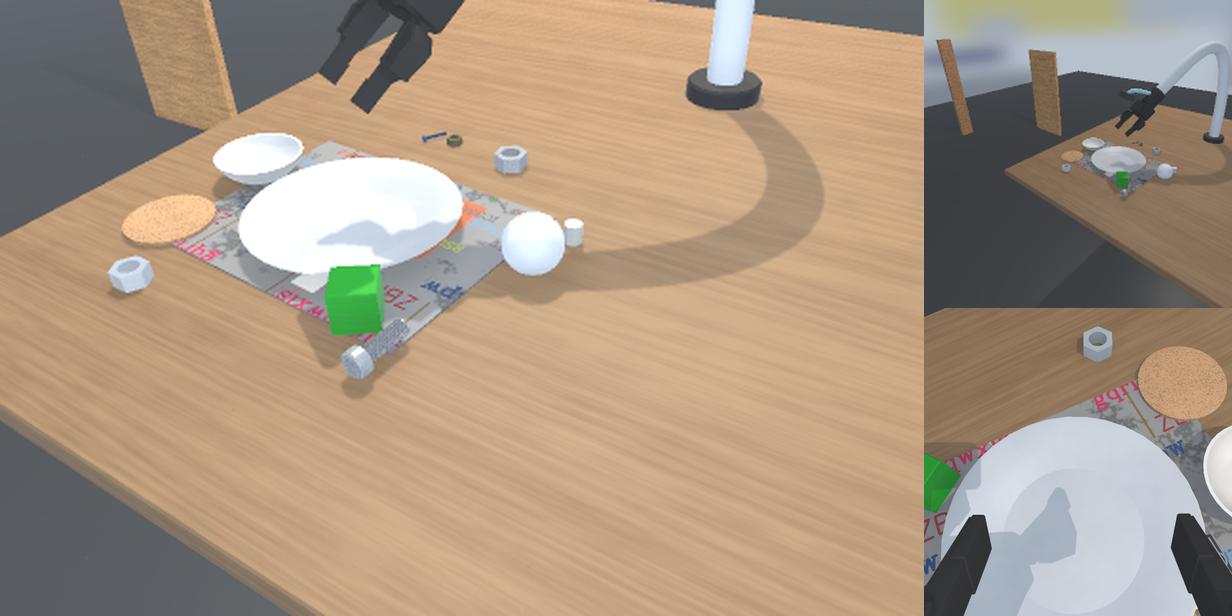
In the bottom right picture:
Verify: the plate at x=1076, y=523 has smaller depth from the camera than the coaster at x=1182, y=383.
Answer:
yes
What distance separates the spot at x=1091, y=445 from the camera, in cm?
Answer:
27.1 cm
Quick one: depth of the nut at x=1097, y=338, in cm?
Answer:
32.5 cm
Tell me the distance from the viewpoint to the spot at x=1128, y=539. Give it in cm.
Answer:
24.7 cm
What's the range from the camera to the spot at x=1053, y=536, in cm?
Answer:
25.0 cm
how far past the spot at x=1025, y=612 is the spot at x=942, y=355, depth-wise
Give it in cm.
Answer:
10.9 cm
